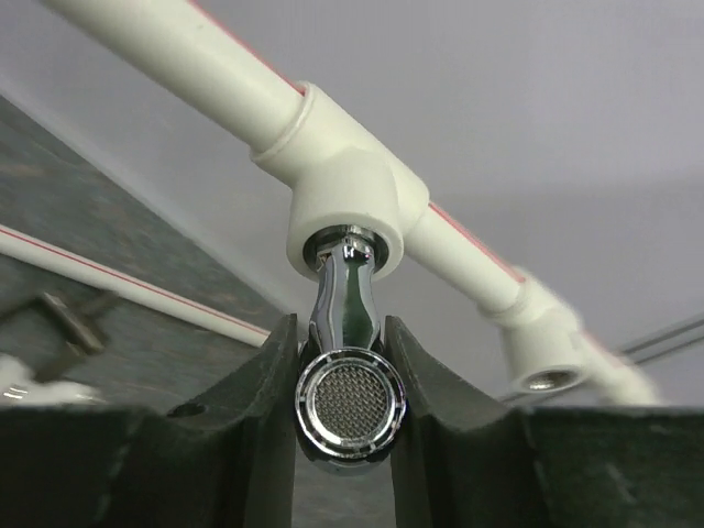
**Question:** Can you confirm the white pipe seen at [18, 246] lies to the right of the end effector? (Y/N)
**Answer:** N

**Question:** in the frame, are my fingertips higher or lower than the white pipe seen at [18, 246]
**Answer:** lower

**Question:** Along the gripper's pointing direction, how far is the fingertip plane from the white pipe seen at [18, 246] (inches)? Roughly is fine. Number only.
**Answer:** 8

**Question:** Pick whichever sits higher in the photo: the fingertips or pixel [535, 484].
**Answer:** the fingertips

